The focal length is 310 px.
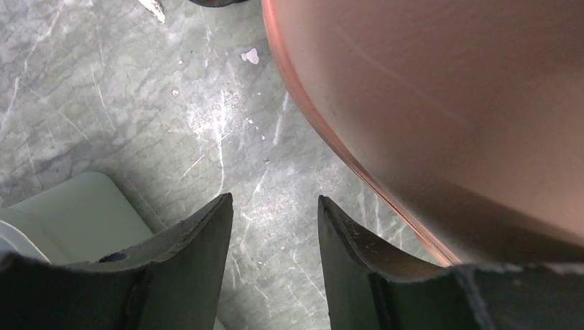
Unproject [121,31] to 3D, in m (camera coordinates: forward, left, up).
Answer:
(0.217, 0.122, 0.095)

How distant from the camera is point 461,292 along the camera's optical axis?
0.113 feet

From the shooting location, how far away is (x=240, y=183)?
26.0 centimetres

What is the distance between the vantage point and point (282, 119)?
0.798 ft

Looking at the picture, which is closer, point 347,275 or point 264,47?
point 347,275

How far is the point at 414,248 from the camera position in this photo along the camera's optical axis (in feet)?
0.953

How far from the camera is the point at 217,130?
0.244 metres

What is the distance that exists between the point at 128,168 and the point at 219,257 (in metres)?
0.171

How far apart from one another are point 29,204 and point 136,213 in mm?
87

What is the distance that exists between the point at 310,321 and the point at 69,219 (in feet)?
0.785

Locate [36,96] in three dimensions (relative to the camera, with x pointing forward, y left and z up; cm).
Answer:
(22.9, 19.4, 5.2)

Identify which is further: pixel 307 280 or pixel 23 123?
pixel 307 280

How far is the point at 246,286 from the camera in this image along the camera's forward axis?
0.976 feet

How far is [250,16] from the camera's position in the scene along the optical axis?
0.712 ft

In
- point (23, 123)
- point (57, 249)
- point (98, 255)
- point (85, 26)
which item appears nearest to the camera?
point (57, 249)

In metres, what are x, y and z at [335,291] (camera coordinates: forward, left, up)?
(0.097, -0.014, -0.040)

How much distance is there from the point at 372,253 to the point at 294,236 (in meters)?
0.204

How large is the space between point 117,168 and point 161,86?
0.261 feet

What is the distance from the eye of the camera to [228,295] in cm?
30.1

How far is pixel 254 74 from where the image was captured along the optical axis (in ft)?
0.758

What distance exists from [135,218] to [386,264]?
23.4 cm

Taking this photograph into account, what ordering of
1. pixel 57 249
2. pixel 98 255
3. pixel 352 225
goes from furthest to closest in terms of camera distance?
1. pixel 98 255
2. pixel 57 249
3. pixel 352 225

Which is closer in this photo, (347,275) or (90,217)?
(347,275)
